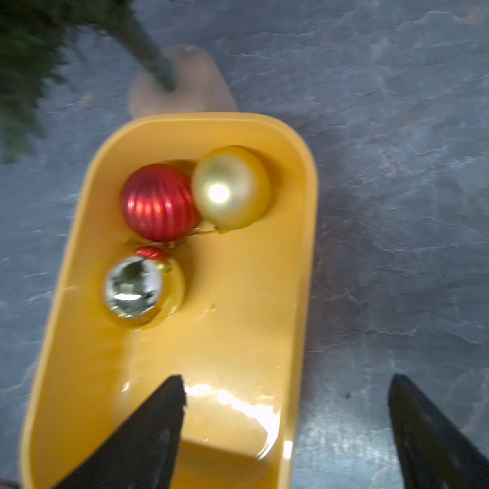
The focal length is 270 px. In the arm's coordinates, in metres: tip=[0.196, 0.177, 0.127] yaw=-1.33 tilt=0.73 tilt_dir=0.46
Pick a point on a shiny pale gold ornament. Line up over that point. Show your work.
Shiny pale gold ornament: pixel (232, 189)
Spot straight below the gripper: (316, 349)
Gap right in the picture ≈ -0.052 m
Gap up in the picture ≈ 0.103 m
Picture right, in the arm's axes = (cos(yaw), sin(yaw)) = (cos(-1.33), sin(-1.33)) = (0.238, -0.971)
Picture up, in the arm's axes = (-sin(yaw), cos(yaw)) = (0.971, 0.238)
Move = gap right × picture right + gap up × picture up = -0.052 × (0.238, -0.971) + 0.103 × (0.971, 0.238) = (0.088, 0.075) m
Goal = tip + move = (0.196, 0.177) + (0.088, 0.075) = (0.284, 0.252) m
Distance to move = √(0.088² + 0.075²) = 0.116 m
Lined up to begin with (within 0.02 m)? 0.116 ≥ 0.02, so no
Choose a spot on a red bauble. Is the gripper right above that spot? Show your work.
Red bauble: pixel (158, 208)
Spot straight below the gripper: (316, 349)
Gap right in the picture ≈ -0.110 m
Gap up in the picture ≈ 0.095 m
Picture right, in the arm's axes = (cos(yaw), sin(yaw)) = (cos(-1.33), sin(-1.33)) = (0.238, -0.971)
Picture up, in the arm's axes = (-sin(yaw), cos(yaw)) = (0.971, 0.238)
Move = gap right × picture right + gap up × picture up = -0.110 × (0.238, -0.971) + 0.095 × (0.971, 0.238) = (0.066, 0.129) m
Goal = tip + move = (0.196, 0.177) + (0.066, 0.129) = (0.262, 0.306) m
Distance to move = √(0.066² + 0.129²) = 0.145 m
Lined up (within 0.02 m)? 0.145 ≥ 0.02, so no
